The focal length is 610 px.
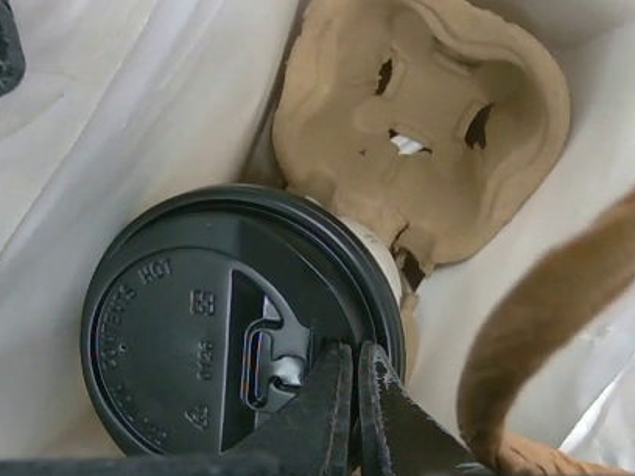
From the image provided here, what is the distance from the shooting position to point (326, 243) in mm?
158

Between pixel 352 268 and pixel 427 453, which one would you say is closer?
pixel 427 453

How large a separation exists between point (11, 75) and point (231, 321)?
7.9cm

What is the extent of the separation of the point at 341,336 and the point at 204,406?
0.04 meters

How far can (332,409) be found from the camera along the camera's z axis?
9.7cm

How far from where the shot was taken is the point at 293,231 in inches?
6.21

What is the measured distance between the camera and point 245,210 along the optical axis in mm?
159

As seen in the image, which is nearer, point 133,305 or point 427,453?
point 427,453

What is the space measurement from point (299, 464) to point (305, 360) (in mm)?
77

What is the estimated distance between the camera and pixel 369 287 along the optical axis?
0.512ft

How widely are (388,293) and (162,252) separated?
0.06 m

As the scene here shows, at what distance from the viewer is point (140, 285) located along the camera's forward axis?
16.3 centimetres

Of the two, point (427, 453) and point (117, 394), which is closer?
point (427, 453)

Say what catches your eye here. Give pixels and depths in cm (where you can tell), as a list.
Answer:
- pulp carrier (436, 87)
- takeout coffee (203, 329): 15.9 cm
- twine handle (584, 274)

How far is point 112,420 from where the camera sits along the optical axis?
166mm

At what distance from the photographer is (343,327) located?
0.491 ft

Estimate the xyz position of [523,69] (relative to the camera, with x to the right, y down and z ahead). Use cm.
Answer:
(7.3, -6.0, 21.7)

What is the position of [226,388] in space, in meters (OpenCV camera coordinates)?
(-0.023, 0.039, 0.157)
